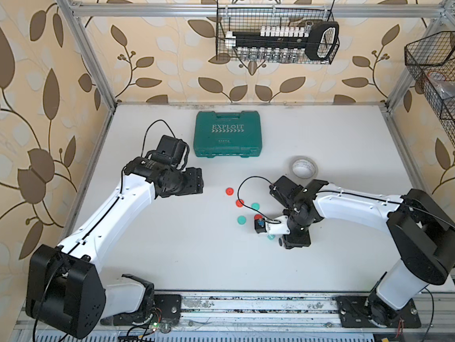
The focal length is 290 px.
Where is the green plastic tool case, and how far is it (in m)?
(239, 134), 1.075 m
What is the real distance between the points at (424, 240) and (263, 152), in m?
0.650
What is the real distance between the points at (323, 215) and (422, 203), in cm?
20.0
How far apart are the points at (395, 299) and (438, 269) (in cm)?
21.7
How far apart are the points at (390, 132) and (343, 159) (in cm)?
27.4
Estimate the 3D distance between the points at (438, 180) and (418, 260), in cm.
65.3
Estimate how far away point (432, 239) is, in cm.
47.9
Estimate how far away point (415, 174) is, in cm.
107.3
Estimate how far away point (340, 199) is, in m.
0.589
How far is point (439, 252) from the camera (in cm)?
46.0
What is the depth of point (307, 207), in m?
0.654
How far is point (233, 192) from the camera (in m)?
0.972
